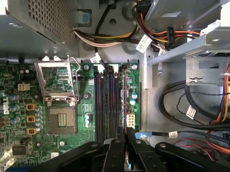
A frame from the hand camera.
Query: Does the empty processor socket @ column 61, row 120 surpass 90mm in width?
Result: Nope.
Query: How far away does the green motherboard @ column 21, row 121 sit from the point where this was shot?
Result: Around 216mm.
